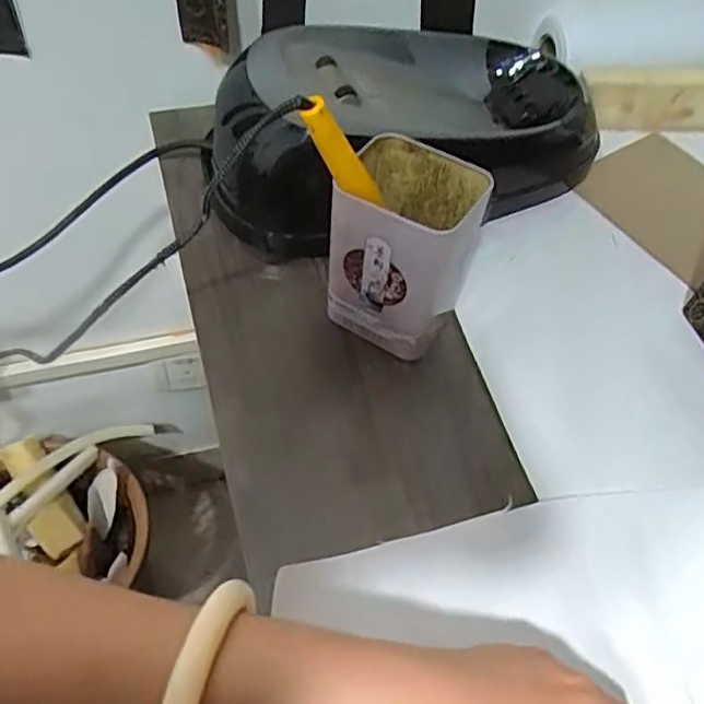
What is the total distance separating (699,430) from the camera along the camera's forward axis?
16.31 inches

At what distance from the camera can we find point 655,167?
1.857ft

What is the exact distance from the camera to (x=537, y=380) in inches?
16.80

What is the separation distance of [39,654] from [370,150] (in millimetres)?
292

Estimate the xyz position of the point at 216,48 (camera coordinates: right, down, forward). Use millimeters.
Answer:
(-99, -223, 498)

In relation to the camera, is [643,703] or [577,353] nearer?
[643,703]

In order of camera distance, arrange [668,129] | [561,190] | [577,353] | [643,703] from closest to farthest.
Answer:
1. [643,703]
2. [577,353]
3. [561,190]
4. [668,129]

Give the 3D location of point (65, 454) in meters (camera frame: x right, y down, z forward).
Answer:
(-0.337, 0.120, 0.795)

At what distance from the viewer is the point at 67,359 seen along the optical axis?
73.5 centimetres

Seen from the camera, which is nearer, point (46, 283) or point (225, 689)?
point (225, 689)

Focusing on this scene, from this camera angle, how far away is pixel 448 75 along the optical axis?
54.9cm

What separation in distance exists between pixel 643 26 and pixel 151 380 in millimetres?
643

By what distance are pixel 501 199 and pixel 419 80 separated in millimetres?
117

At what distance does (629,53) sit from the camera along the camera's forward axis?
651mm

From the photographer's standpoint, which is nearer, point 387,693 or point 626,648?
point 387,693

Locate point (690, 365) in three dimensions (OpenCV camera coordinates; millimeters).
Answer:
(222, 9, 443)

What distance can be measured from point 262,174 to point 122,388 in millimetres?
451

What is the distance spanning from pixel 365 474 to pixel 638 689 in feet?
0.570

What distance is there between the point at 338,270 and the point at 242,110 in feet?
0.480

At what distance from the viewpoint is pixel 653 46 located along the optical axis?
0.651 meters

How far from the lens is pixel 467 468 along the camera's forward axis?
1.297 feet

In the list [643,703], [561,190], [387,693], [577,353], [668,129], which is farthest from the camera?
[668,129]

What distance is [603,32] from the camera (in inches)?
24.76
